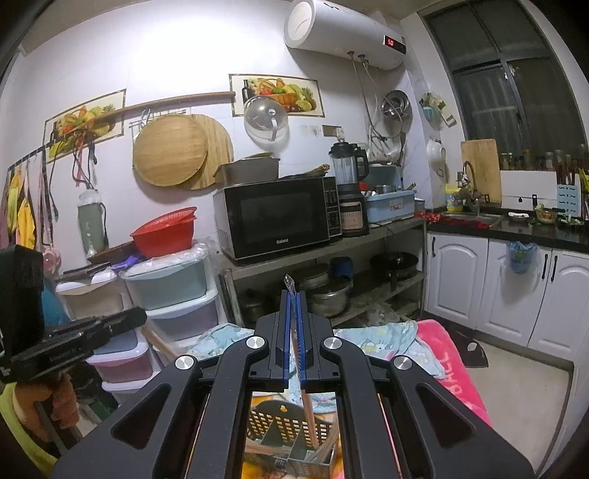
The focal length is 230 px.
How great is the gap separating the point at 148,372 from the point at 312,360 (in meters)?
1.048

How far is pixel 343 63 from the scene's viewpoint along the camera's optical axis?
4.150ft

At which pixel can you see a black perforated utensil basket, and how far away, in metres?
[291,429], 0.281 metres

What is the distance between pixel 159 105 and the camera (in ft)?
2.774

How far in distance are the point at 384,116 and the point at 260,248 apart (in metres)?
1.413

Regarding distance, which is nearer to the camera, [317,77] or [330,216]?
[330,216]

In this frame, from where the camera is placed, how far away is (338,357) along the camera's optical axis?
7.2 cm

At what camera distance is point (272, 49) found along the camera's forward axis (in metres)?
1.056

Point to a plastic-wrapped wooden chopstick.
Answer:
(309, 416)

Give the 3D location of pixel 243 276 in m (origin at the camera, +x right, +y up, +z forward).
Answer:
(-0.172, -0.120, 0.770)

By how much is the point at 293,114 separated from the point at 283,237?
812 mm

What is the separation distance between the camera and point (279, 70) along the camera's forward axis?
1103 mm

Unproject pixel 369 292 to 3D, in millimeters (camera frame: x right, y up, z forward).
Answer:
(428, -280, 1195)

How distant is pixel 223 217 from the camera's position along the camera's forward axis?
2.737 feet

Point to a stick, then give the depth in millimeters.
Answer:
[158,343], 181 millimeters

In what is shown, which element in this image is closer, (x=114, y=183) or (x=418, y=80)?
(x=114, y=183)

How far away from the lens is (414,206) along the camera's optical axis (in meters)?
1.246

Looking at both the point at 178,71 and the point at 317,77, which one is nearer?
the point at 178,71

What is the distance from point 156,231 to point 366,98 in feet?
5.271

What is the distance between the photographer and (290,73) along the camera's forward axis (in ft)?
3.723

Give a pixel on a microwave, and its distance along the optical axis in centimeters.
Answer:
[276, 217], 82.0 centimeters
